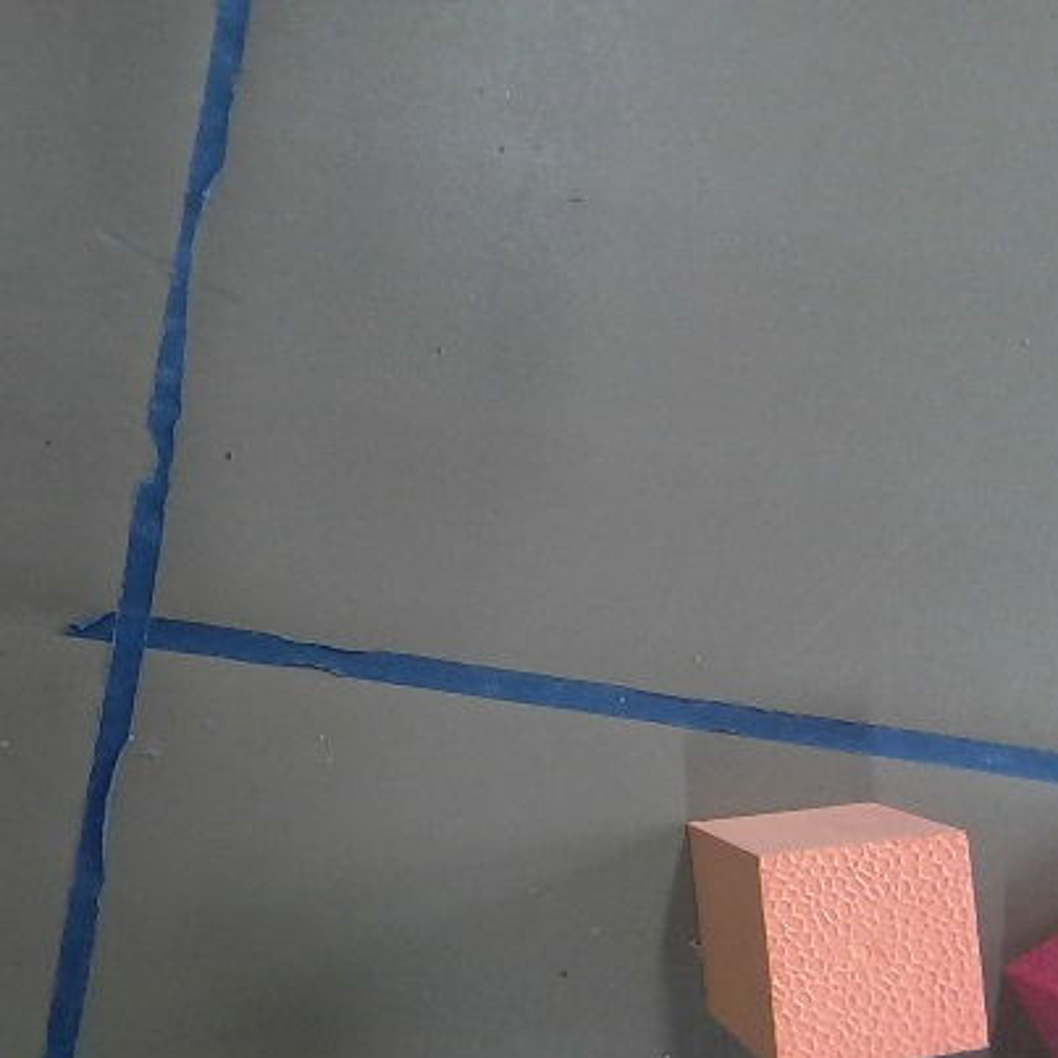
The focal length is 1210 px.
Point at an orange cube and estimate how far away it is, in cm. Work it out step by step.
Location: (836, 912)
Opposite edges: (701, 953), (975, 922)
Span in pixels = sqrt((975 - 701)**2 + (953 - 922)**2) = 276 px
True span ~ 8.0 cm
Depth = focal length * true span / span in pixels = 1210 * 8.0 / 276 = 35.1 cm
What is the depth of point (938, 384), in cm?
39.2
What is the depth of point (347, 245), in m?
0.378
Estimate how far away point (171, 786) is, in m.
0.372
